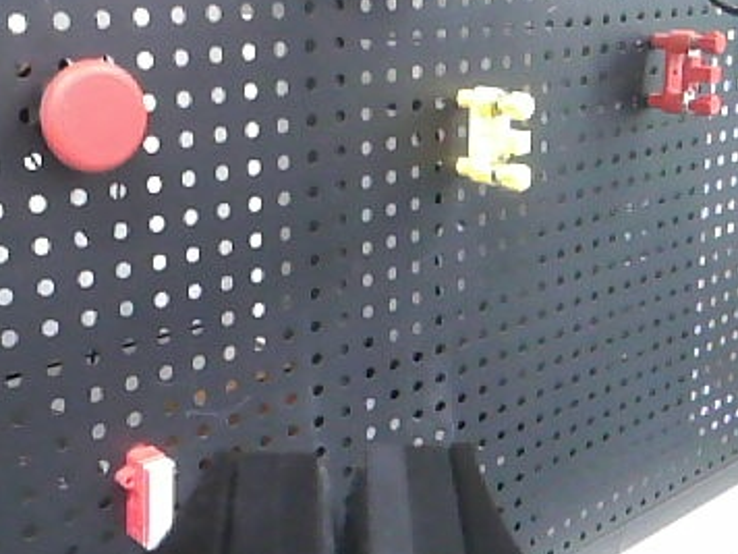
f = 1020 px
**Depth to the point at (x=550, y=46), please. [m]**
around 0.540 m

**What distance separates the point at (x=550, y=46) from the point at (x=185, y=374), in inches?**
around 10.3 in

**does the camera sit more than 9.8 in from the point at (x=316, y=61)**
yes

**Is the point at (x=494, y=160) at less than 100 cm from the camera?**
yes

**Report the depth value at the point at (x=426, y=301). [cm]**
around 51.7 cm

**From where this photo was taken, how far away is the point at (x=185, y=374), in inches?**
around 16.9 in

